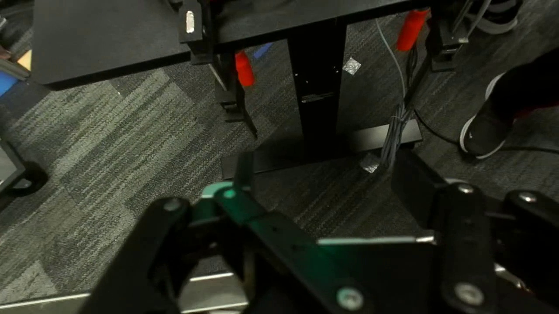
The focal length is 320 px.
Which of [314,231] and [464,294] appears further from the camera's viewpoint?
[314,231]

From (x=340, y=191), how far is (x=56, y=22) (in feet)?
2.92

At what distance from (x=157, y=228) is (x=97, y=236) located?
4.172 ft

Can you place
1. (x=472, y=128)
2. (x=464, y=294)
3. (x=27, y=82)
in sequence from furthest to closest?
(x=27, y=82)
(x=472, y=128)
(x=464, y=294)

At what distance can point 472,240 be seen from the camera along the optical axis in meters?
0.08

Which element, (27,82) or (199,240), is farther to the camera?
(27,82)

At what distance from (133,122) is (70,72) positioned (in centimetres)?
102.7

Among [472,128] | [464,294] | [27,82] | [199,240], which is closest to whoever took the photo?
[464,294]

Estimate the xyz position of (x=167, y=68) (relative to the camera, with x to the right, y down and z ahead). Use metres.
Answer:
(-0.465, -0.368, 1.316)

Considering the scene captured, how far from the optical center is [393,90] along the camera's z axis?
3.735 ft

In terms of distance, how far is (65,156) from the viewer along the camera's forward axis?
4.191 feet

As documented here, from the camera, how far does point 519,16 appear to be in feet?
3.77

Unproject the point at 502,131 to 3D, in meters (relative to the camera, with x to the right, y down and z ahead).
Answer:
(0.691, -0.085, 1.001)

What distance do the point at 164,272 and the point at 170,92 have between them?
4.266ft

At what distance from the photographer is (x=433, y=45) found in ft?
1.06

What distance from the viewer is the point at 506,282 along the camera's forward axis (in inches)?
3.14

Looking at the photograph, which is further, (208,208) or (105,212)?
(105,212)

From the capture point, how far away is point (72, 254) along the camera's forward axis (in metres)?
1.17

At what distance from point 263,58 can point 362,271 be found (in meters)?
1.26

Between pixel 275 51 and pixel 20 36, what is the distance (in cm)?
120.6

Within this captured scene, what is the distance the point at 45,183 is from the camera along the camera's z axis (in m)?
1.26

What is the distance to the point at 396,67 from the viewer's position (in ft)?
3.81

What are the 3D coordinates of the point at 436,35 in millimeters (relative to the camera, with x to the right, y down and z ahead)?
(153, -121, 315)
